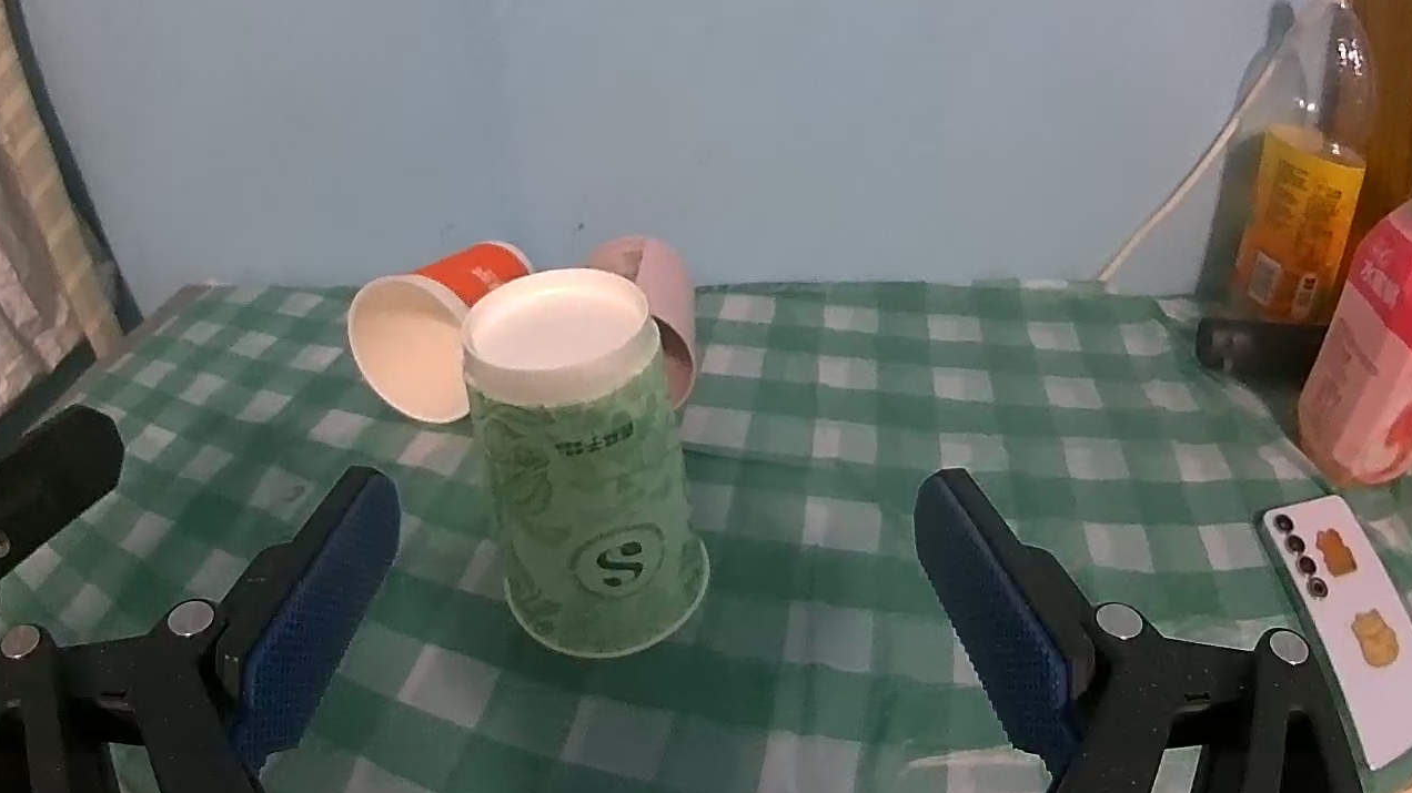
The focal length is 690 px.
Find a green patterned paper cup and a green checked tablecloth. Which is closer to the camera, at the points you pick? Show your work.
Green patterned paper cup: at (591, 473), depth ≈ 20.0 cm
Green checked tablecloth: at (910, 417), depth ≈ 34.7 cm
Compare the depths: 20.0 < 34.7
Closer to the camera: green patterned paper cup
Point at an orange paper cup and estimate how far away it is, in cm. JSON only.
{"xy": [433, 339], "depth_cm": 38.2}
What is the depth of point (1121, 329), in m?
0.386
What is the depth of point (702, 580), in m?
0.264
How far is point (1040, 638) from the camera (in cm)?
6.5
